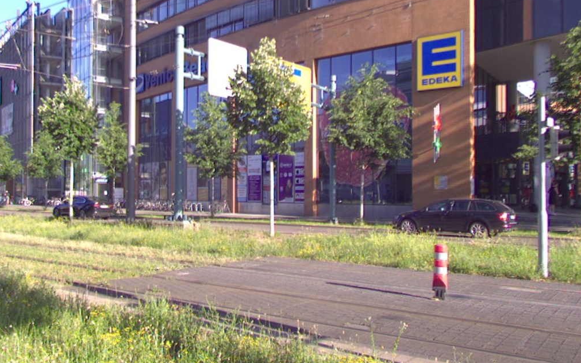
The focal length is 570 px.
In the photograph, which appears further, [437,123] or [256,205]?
[256,205]

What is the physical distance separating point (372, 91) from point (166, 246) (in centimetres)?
1617

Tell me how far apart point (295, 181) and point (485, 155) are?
12.2 m

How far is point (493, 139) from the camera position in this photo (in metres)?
38.1

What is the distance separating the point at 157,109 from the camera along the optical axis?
56.8 meters

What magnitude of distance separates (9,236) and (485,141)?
96.7 feet

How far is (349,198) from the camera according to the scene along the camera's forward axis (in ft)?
136

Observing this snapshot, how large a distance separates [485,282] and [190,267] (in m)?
5.97

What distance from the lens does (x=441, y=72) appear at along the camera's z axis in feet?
111

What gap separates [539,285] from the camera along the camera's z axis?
36.3 feet

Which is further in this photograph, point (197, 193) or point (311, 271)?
point (197, 193)

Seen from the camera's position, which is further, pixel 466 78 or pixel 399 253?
pixel 466 78

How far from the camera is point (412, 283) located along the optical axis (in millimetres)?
10830

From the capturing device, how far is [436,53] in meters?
34.1

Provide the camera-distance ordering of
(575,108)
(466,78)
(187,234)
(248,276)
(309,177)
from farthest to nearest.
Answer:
(309,177) > (466,78) > (575,108) > (187,234) > (248,276)

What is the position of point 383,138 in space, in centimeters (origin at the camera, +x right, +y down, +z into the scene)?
(440, -202, 2886)

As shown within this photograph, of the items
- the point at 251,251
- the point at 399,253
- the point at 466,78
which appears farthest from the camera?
the point at 466,78

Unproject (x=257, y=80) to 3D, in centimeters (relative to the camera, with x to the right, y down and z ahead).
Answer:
(-107, -308, 1806)

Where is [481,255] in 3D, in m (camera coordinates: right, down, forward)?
(4.44, 1.70, 14.39)

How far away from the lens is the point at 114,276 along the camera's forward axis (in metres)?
10.9

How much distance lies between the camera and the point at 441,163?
112 ft

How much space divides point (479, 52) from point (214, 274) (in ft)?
97.8

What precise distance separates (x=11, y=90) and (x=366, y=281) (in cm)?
7197
